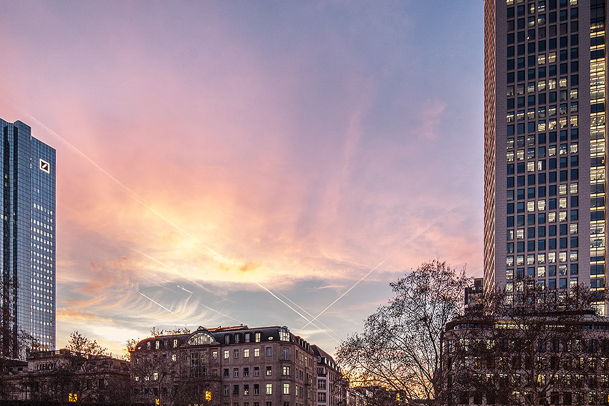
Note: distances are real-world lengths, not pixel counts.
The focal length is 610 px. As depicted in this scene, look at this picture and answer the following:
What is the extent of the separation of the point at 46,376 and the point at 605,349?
58.8m

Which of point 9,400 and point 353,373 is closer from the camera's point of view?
point 353,373

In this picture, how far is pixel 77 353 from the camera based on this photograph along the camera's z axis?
6574 centimetres

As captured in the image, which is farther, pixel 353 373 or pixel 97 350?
pixel 97 350

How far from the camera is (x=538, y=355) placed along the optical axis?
6114 centimetres

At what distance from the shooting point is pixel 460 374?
57173 millimetres

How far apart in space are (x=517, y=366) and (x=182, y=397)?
40233 millimetres

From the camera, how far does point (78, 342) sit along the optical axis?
2611 inches

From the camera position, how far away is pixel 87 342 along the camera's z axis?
6837 cm

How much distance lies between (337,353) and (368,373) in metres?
3.50

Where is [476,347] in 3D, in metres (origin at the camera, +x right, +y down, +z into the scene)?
(16.85, 14.16, 59.03)

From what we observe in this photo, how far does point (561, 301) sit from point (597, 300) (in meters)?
3.44

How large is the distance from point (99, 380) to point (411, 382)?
34.7 metres

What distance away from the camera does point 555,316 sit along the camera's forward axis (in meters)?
57.5

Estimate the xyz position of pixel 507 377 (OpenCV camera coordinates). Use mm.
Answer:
(19861, 17115, 58865)

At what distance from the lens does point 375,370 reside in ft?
186

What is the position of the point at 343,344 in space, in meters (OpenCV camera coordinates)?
(3.83, 13.62, 58.42)

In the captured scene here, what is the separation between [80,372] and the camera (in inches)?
2645

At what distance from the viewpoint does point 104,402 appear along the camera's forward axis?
238ft

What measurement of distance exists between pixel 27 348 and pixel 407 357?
40.5 m
